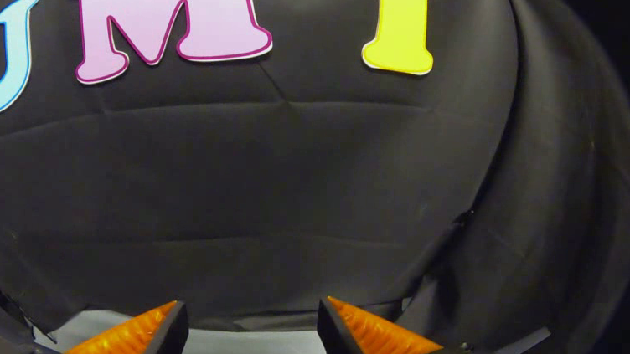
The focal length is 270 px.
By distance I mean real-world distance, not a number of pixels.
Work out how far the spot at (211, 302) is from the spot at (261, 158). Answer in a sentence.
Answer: The distance of the spot at (211, 302) from the spot at (261, 158) is about 56 cm.
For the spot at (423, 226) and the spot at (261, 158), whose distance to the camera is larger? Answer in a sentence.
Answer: When the spot at (423, 226) and the spot at (261, 158) are compared by camera distance, the farther is the spot at (423, 226).
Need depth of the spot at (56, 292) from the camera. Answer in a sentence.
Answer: From the lens, the spot at (56, 292) is about 57 cm away.
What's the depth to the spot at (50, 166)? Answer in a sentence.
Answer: Seen from the camera, the spot at (50, 166) lies at a depth of 39 cm.
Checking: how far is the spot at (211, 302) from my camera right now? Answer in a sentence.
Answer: Relative to the camera, the spot at (211, 302) sits at a depth of 72 cm.
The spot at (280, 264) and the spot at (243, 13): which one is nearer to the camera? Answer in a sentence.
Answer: The spot at (280, 264) and the spot at (243, 13) differ in depth, and the closer of them is the spot at (243, 13).
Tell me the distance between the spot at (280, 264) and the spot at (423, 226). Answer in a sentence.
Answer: The distance of the spot at (280, 264) from the spot at (423, 226) is about 41 cm.
